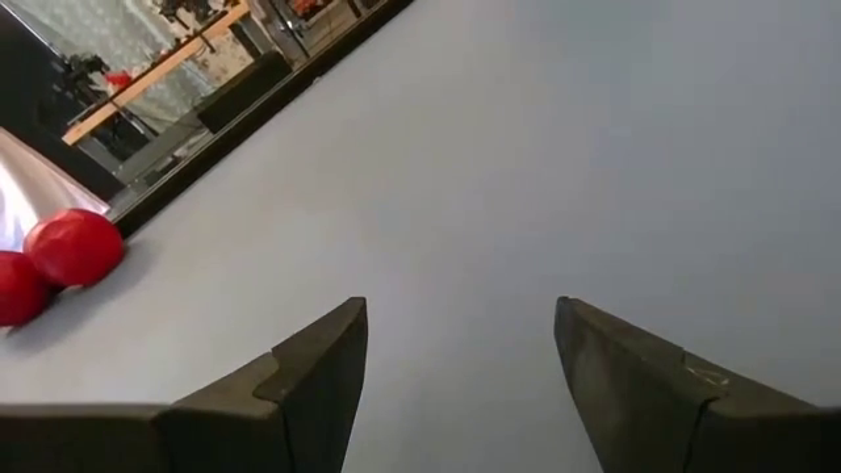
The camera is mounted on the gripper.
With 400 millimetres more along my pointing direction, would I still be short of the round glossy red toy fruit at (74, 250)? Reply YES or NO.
NO

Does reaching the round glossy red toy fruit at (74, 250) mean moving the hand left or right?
left

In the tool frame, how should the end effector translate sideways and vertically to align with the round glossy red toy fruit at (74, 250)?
312 millimetres left; 75 millimetres down

